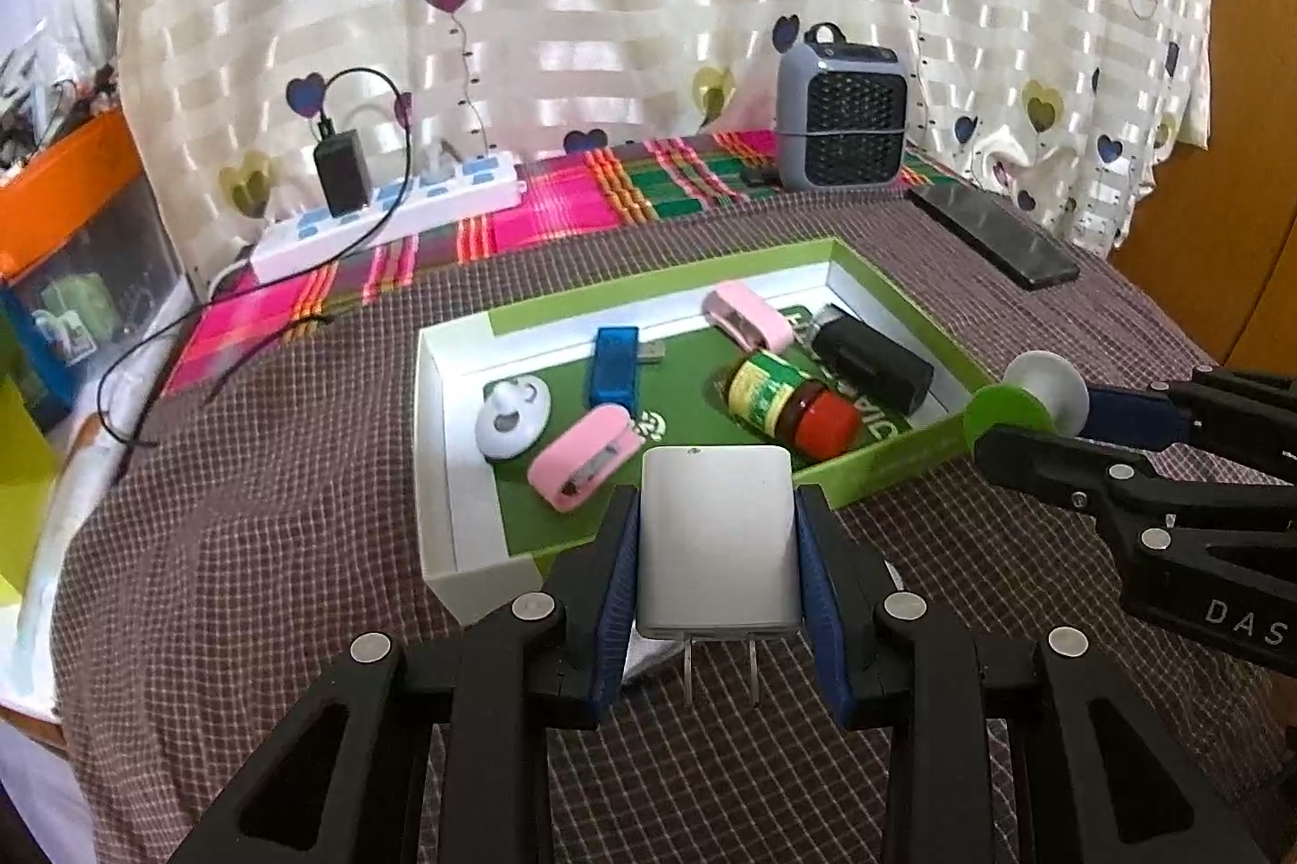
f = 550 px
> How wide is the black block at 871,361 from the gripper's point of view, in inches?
about 1.1in
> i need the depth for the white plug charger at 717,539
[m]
about 0.103m
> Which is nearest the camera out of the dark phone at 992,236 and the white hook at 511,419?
the white hook
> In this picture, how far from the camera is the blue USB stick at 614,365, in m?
about 0.256m
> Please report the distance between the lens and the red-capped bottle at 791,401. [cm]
about 22.0cm
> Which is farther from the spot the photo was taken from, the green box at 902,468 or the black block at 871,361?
the black block
